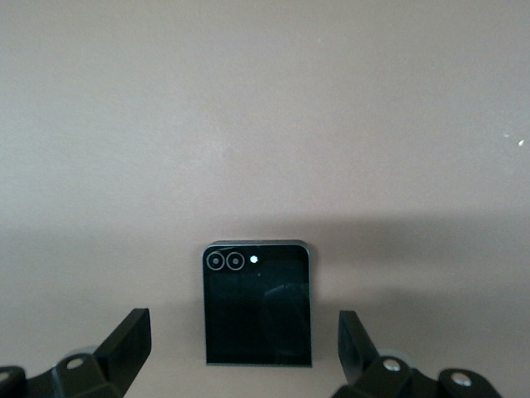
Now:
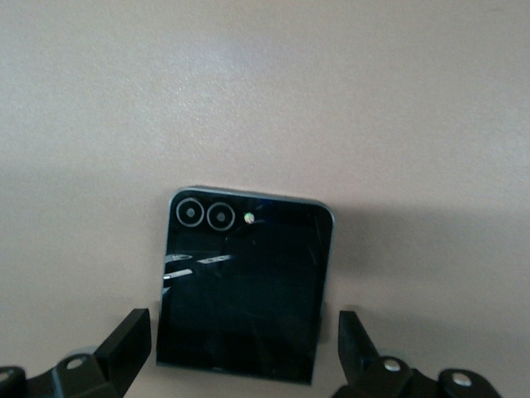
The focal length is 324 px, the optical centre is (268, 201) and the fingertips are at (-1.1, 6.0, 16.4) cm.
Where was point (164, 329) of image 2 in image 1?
[210, 340]
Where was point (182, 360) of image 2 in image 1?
[223, 357]
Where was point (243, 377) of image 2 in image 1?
[266, 365]
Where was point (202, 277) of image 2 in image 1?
[229, 302]
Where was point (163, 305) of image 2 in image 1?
[206, 324]
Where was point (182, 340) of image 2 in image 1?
[221, 344]
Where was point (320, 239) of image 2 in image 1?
[302, 267]
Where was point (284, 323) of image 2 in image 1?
[286, 327]
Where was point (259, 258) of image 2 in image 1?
[266, 283]
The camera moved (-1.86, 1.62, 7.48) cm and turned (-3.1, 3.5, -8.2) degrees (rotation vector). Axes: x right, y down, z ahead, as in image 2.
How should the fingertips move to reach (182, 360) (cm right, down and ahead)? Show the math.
Same point in image 1: (223, 357)
Lens distortion: small
With the camera's turn undone = (223, 357) rotated by (3.1, -3.5, 8.2) degrees = (184, 329)
Parallax in y = 329 - 360 = -31 px
Pixels from centre = 329 - 201 = 128 px
Depth = (focal length × move down - pixels from centre × move ahead) / parallax = (324 × 1.62 - 128 × 7.48) / (-31) = (524.88 - 957.44) / (-31) = -432.56 / (-31) = 14.0 cm
Right of the camera = (x - centre x) × depth / focal length = (182 - 268) × 14.0 / 324 = -3.7 cm
Down from the camera = (y - centre y) × depth / focal length = (360 - 201) × 14.0 / 324 = 6.9 cm
From the fingertips = (right, down, depth) - fingertips = (-3.7, 6.9, 14.0) - (-1.1, 6.0, 16.4) = (-2.6, 0.9, -2.4) cm
Between the fingers? maybe
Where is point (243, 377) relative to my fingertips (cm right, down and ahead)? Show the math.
Same point in image 1: (266, 365)
Lens distortion: small
With the camera's turn undone = (266, 365) rotated by (3.1, -3.5, 8.2) degrees = (225, 341)
Parallax in y = 341 - 377 = -36 px
Pixels from centre = 341 - 201 = 140 px
Depth = (focal length × move down - pixels from centre × move ahead) / parallax = (324 × 1.62 - 140 × 7.48) / (-36) = (524.88 - 1047.2) / (-36) = -522.32 / (-36) = 14.5 cm
Right of the camera = (x - centre x) × depth / focal length = (243 - 268) × 14.5 / 324 = -1.1 cm
Down from the camera = (y - centre y) × depth / focal length = (377 - 201) × 14.5 / 324 = 7.9 cm
From the fingertips = (right, down, depth) - fingertips = (-1.1, 7.9, 14.5) - (-1.1, 6.0, 16.4) = (0.0, 1.9, -1.9) cm
Between the fingers? no
